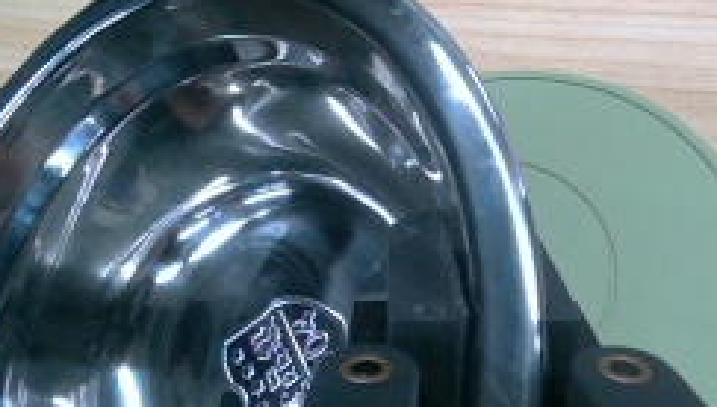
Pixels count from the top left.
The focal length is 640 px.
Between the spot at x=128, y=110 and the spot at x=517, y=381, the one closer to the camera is the spot at x=517, y=381.
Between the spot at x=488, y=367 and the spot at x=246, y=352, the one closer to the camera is the spot at x=488, y=367.
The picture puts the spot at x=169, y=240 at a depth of 0.156 m.
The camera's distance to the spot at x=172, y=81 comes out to 0.138 m.
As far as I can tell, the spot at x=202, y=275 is 0.151 m from the camera.
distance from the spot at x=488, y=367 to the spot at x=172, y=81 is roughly 0.097 m
